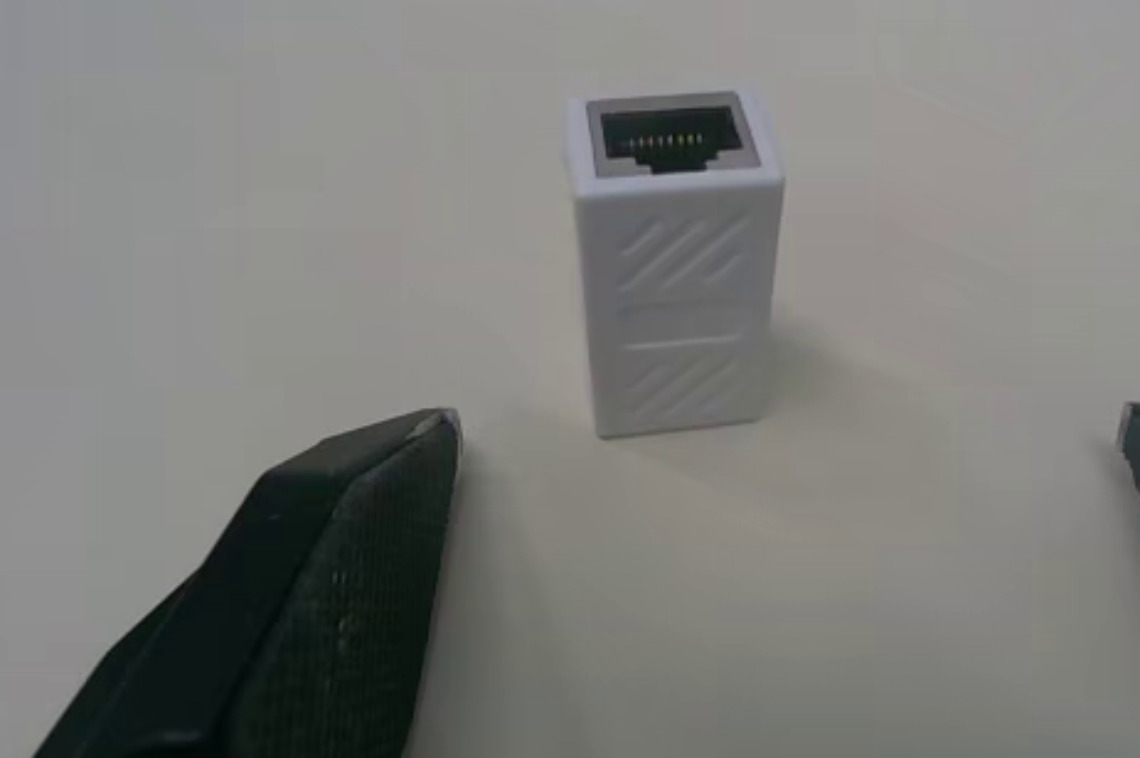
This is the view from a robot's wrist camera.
the white coupler at (673, 262) breadth - 19 millimetres.
the white coupler at (673, 262) end-to-end length - 36 millimetres.
camera depth of the white coupler at (673, 262) - 93 millimetres.
